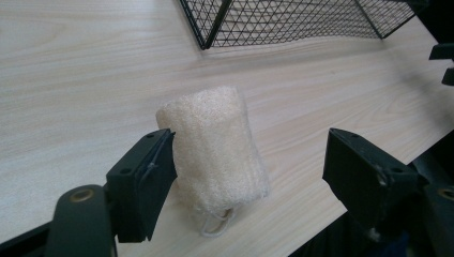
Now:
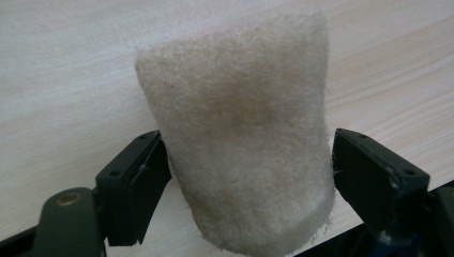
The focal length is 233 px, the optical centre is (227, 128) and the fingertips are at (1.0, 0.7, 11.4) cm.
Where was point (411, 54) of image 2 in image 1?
[298, 129]
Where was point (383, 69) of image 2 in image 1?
[285, 136]
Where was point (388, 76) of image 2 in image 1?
[289, 140]
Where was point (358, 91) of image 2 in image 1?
[275, 148]
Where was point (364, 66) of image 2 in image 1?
[274, 134]
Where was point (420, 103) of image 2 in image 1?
[312, 155]
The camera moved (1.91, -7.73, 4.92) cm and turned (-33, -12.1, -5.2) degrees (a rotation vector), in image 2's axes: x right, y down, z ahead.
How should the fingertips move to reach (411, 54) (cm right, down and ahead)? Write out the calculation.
Same point in image 1: (298, 129)
Lens distortion: small
Corrected for the turn = (298, 129) rotated by (33, 12.1, 5.2) degrees = (385, -19)
Disparity in y = -19 - 54 = -73 px
Pixels from centre = -19 - 128 = -147 px
Depth = (focal length · move down - pixels from centre · move ahead) / disparity = (233 · (-7.73) - (-147) · 4.92) / (-73) = (-1801.09 - (-723.24)) / (-73) = -1077.85 / (-73) = 14.8 cm
Right of the camera ≈ 11.9 cm
Down from the camera ≈ -4.8 cm
From the fingertips = (right, down, depth) - fingertips = (11.9, -4.8, 14.8) - (1.0, 0.7, 11.4) = (10.9, -5.5, 3.4) cm
Is that point where the fingertips would close? no
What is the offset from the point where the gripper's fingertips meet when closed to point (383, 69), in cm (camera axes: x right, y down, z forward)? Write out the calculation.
Same point in image 1: (285, 136)
Lens distortion: small
Corrected for the turn = (285, 136) rotated by (33, 12.1, 5.2) degrees = (363, -9)
Disparity in y = -9 - 69 = -78 px
Pixels from centre = -9 - 128 = -137 px
Depth = (focal length · move down - pixels from centre · move ahead) / disparity = (233 · (-7.73) - (-137) · 4.92) / (-78) = (-1801.09 - (-674.04)) / (-78) = -1127.05 / (-78) = 14.4 cm
Right of the camera ≈ 9.8 cm
Down from the camera ≈ -3.8 cm
From the fingertips = (right, down, depth) - fingertips = (9.8, -3.8, 14.4) - (1.0, 0.7, 11.4) = (8.8, -4.5, 3.0) cm
Is that point where the fingertips would close? no
